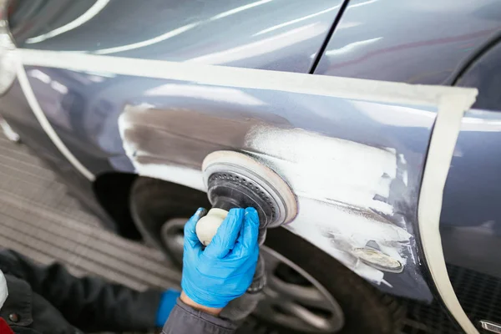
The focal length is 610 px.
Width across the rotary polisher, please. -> 13.6 cm
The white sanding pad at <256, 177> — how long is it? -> 14.0 cm
